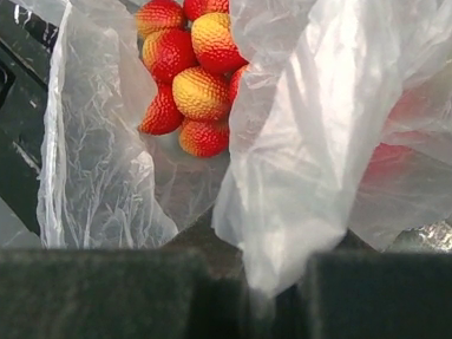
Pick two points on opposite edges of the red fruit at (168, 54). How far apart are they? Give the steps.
Physical size ≈ 3.2 cm
Edges: (162, 31), (174, 77)
Apparent size = √((174 - 162)² + (77 - 31)²) = 48 px
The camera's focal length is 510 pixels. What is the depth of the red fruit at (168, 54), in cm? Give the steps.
Depth = focal length · physical size / apparent size = 510 · 3.2 / 48 = 34.0 cm
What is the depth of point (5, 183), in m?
0.51
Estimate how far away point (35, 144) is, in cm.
49.8
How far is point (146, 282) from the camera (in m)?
0.03
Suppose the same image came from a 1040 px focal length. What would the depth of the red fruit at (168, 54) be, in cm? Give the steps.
Depth = focal length · physical size / apparent size = 1040 · 3.2 / 48 = 69.3 cm
